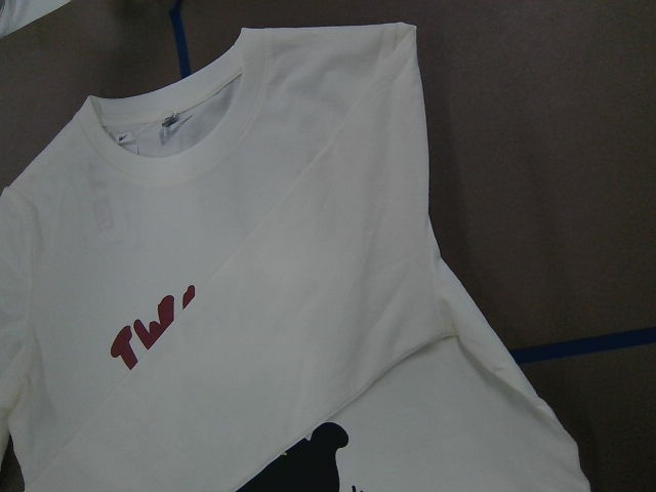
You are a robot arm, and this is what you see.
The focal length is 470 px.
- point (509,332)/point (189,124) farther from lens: point (189,124)
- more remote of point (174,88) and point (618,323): point (174,88)
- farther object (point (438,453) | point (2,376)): point (2,376)
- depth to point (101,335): 43.1 cm
